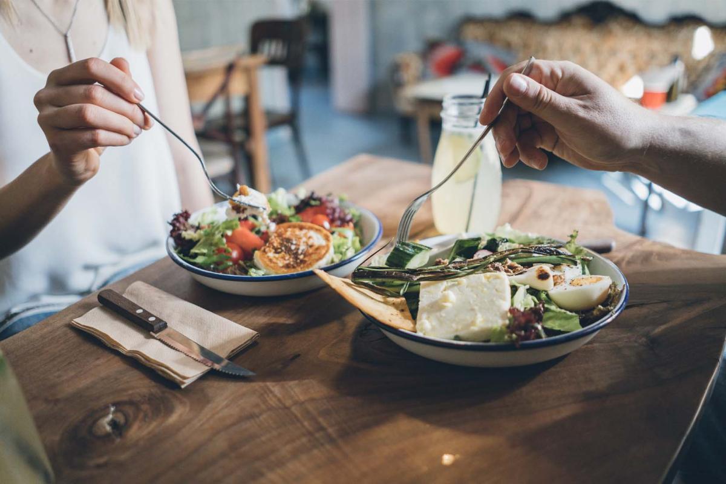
Distance from camera to the flatbread slice at x=371, y=302: does it exceed 10 in? Write 1 for yes and 0 for no.

1

Could you estimate how far the white salad bowl at x=509, y=350 is from the camera? Round it.

Around 20 in

The folded napkin at x=173, y=317 and the spot at x=451, y=130: how much farther off is the second one? Round it.

Around 6 in

Depth reading at the glass bottle at x=472, y=177? Round it.

Around 30 in

